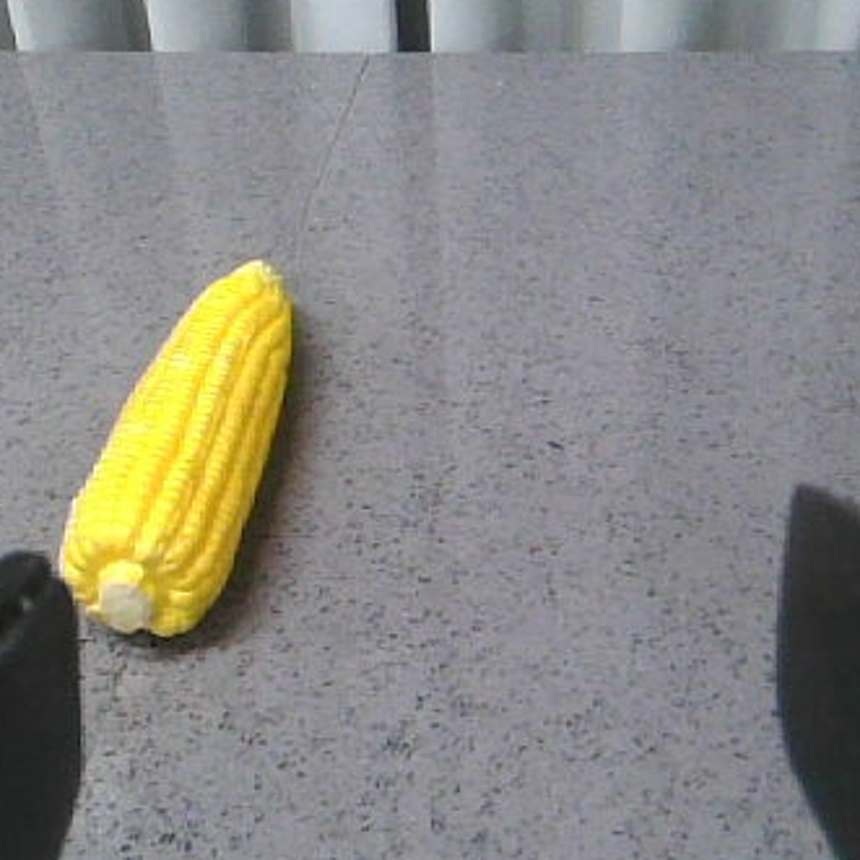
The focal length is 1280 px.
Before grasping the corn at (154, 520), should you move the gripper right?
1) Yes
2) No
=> 2)
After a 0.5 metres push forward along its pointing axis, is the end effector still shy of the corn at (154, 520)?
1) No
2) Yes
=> 1)
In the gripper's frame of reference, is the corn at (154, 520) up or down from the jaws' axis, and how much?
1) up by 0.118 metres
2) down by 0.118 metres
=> 2)
